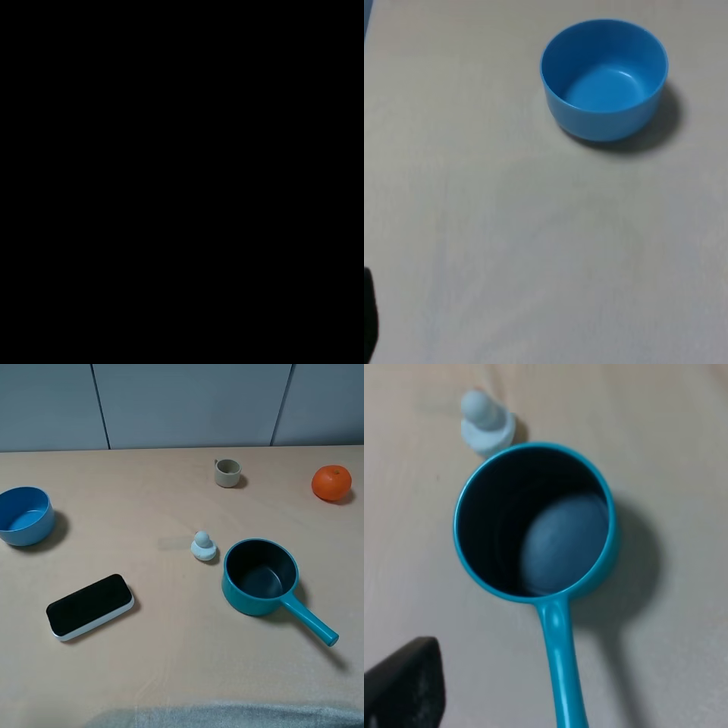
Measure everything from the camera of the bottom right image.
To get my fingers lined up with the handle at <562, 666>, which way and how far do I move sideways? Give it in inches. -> The left/right gap between the gripper fingers and the handle at <562, 666> measures 1.0 inches left.
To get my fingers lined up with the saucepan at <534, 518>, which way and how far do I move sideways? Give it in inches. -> The left/right gap between the gripper fingers and the saucepan at <534, 518> measures 2.1 inches left.
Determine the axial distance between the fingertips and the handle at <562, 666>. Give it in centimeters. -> To be level with the handle at <562, 666>, the gripper must still advance 12.4 centimeters.
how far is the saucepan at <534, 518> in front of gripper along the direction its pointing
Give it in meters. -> The saucepan at <534, 518> lies ahead of the gripper tips, along the gripper axis, by 0.251 meters.
